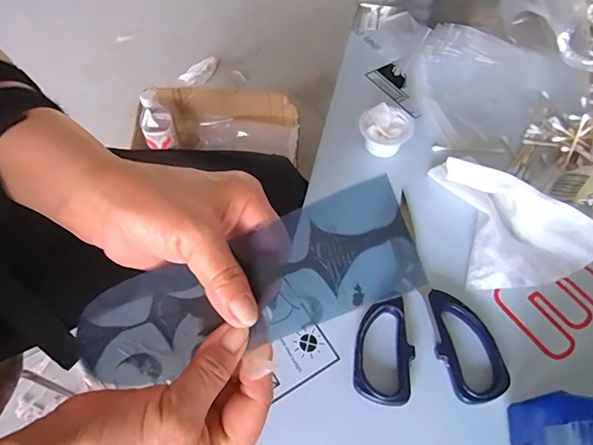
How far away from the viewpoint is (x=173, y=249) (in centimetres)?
20.9

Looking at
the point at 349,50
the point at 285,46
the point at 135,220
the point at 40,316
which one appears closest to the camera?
the point at 135,220

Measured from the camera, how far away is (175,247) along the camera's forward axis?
208 millimetres

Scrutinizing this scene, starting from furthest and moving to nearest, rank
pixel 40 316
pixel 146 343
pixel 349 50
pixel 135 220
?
pixel 349 50 > pixel 40 316 > pixel 146 343 > pixel 135 220

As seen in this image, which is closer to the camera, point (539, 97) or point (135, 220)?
point (135, 220)

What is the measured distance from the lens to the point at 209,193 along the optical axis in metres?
0.221

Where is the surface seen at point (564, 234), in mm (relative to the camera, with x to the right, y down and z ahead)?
(220, 10, 346)

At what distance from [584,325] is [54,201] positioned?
391mm

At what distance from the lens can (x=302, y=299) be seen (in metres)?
0.219

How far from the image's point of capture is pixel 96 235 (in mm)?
227

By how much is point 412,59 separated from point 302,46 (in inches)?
35.75

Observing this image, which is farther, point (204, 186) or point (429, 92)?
point (429, 92)

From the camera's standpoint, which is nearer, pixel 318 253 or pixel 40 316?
pixel 318 253

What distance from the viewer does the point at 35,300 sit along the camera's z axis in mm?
314

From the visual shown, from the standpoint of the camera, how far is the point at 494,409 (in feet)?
0.980

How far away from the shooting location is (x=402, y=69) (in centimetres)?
50.8

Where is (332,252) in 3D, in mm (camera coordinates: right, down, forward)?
(19, 16, 218)

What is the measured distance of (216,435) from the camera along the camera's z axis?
0.670ft

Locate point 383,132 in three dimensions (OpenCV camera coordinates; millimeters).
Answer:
(88, -92, 426)

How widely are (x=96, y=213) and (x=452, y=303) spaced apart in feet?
0.888

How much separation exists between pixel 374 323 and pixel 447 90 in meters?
0.295

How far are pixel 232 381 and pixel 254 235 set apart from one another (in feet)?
0.268

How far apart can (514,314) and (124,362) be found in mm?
298
